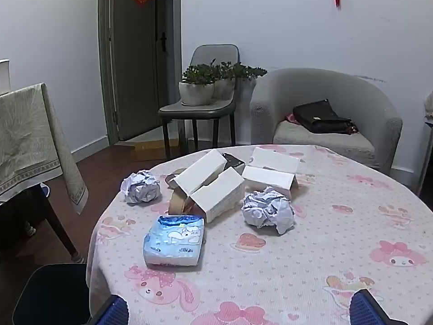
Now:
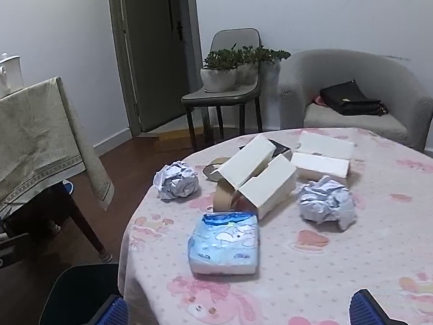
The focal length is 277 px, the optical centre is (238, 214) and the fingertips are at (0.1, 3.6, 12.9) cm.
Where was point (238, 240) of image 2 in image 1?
[185, 238]
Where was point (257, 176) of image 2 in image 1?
[208, 185]
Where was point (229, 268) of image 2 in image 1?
[175, 260]
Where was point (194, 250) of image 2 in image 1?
[148, 245]
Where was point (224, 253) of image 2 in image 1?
[172, 248]
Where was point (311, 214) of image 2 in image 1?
[252, 219]
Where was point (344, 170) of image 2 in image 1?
[288, 182]
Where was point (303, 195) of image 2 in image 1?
[246, 203]
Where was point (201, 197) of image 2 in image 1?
[161, 202]
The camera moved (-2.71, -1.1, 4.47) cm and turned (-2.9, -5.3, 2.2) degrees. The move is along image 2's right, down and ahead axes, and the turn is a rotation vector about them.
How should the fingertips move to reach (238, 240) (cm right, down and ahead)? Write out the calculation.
In image 1: (185, 238)
Lens distortion: small
Corrected for the turn = (185, 238) rotated by (2.9, 5.3, -2.2) degrees = (212, 225)
Shift in x = 212 - 238 = -26 px
Pixels from centre = 212 - 238 = -26 px
Depth = (focal length × move right - pixels from centre × move ahead) / shift = (277 × (-2.71) - (-26) × 4.47) / (-26) = (-750.67 - (-116.22)) / (-26) = -634.45 / (-26) = 24.4 cm
Right of the camera = (x - centre x) × depth / focal length = (238 - 238) × 24.4 / 277 = 0.0 cm
Down from the camera = (y - centre y) × depth / focal length = (240 - 214) × 24.4 / 277 = 2.3 cm
From the fingertips = (right, down, depth) - fingertips = (0.0, 2.3, 24.4) - (0.1, 3.6, 12.9) = (-0.1, -1.3, 11.5) cm
Between the fingers? no
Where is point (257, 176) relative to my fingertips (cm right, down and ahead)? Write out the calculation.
In image 1: (208, 185)
Lens distortion: small
Corrected for the turn = (208, 185) rotated by (2.9, 5.3, -2.2) degrees = (232, 172)
Shift in x = 232 - 257 = -25 px
Pixels from centre = 232 - 238 = -6 px
Depth = (focal length × move right - pixels from centre × move ahead) / shift = (277 × (-2.71) - (-6) × 4.47) / (-25) = (-750.67 - (-26.82)) / (-25) = -723.85 / (-25) = 29.0 cm
Right of the camera = (x - centre x) × depth / focal length = (257 - 238) × 29.0 / 277 = 2.0 cm
Down from the camera = (y - centre y) × depth / focal length = (176 - 214) × 29.0 / 277 = -4.0 cm
From the fingertips = (right, down, depth) - fingertips = (2.0, -4.0, 29.0) - (0.1, 3.6, 12.9) = (1.9, -7.6, 16.1) cm
Between the fingers? no
